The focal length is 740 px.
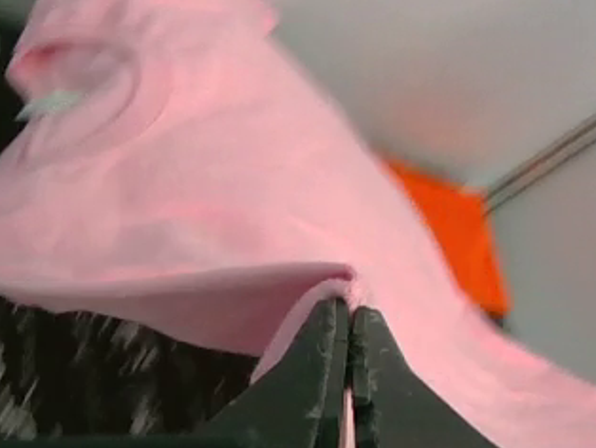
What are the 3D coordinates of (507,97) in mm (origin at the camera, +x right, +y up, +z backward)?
(278, 167, -960)

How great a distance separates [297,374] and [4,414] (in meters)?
0.507

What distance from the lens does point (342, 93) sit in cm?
90.1

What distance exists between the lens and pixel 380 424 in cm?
8.4

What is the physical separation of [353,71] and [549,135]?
0.355m

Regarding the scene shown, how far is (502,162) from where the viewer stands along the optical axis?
3.585ft

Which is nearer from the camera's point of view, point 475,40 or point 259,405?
point 259,405

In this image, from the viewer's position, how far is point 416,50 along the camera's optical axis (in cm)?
85.3

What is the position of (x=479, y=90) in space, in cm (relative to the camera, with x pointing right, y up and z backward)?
(23.3, 17.2, -93.5)

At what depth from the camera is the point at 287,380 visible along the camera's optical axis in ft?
0.330

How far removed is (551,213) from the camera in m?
1.071

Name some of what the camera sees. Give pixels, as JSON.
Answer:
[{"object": "cloth", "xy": [167, 183]}]

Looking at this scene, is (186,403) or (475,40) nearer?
(186,403)

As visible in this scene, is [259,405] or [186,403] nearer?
[259,405]

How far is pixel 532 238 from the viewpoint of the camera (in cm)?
108.8

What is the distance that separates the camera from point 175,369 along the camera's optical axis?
25.98 inches

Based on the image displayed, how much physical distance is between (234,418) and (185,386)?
586 mm

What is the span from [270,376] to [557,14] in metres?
0.840
